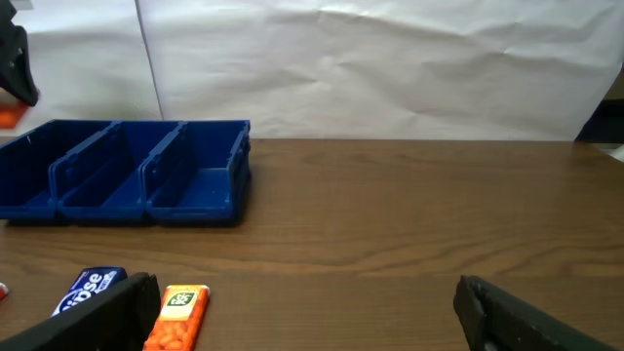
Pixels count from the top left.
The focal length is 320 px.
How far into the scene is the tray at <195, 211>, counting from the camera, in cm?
about 36.3 centimeters
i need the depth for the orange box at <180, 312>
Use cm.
about 26.5 centimeters
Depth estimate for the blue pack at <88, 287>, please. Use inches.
about 10.8 inches
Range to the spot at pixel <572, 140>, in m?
about 0.612 meters
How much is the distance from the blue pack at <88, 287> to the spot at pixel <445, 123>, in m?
about 0.578 meters
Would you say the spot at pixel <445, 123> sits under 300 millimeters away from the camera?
no
